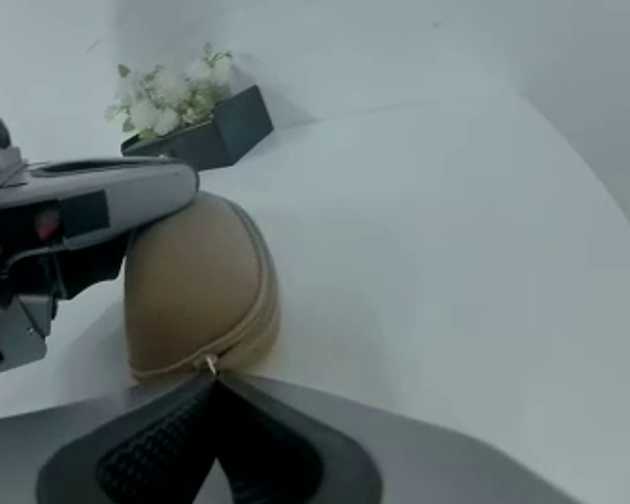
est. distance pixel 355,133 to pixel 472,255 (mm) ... 241
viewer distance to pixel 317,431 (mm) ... 72
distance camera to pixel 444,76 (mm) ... 347
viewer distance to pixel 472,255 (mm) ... 167
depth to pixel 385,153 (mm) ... 289
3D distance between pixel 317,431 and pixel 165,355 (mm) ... 75
